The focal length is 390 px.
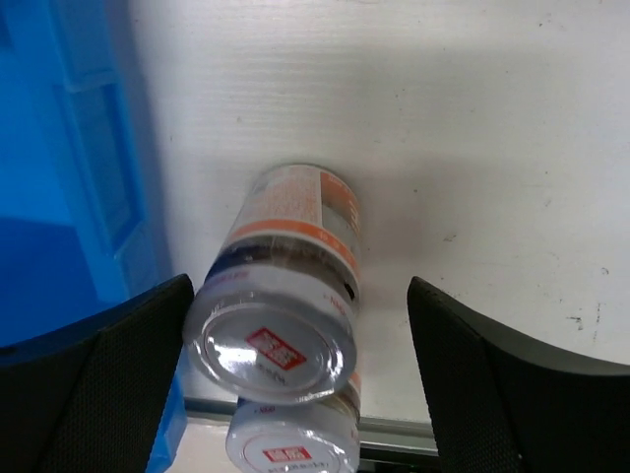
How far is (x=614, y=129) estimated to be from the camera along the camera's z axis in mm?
168

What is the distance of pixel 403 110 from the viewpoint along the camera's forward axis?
0.568ft

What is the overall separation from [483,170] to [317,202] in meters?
0.09

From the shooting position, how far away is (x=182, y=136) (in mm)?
191

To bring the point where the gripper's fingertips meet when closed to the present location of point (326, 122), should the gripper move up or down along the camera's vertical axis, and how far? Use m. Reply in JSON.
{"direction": "up", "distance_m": 0.072}

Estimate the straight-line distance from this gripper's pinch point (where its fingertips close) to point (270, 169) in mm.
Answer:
73

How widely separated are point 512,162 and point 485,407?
0.446 ft

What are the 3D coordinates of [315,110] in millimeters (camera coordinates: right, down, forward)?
(0, -60, 177)

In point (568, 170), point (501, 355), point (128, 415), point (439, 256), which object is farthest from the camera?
point (439, 256)

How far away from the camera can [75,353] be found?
0.08 m

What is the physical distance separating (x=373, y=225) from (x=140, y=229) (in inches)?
4.69

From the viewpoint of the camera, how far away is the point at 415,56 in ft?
0.52

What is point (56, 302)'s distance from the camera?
0.18m

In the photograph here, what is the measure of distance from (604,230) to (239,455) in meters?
0.21

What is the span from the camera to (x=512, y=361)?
0.07m

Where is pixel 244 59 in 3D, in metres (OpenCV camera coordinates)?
(-0.031, -0.080, 0.168)

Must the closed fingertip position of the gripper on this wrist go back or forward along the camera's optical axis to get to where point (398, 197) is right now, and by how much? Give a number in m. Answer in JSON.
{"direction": "forward", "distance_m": 0.048}

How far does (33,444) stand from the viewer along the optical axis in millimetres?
69

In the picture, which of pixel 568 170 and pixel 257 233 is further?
pixel 568 170

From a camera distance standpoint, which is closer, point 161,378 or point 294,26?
point 161,378

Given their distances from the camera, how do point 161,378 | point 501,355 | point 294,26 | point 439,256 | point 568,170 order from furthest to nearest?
point 439,256 > point 568,170 > point 294,26 > point 161,378 > point 501,355

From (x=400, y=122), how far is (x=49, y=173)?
188 millimetres

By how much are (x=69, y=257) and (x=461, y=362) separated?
0.20m

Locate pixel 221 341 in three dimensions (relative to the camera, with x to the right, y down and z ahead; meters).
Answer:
(-0.032, 0.033, 0.130)

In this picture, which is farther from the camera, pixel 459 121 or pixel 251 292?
pixel 459 121

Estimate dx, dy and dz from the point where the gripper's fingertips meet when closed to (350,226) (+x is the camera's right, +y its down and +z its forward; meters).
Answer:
(0.022, -0.024, 0.022)

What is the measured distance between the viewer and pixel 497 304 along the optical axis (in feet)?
0.76
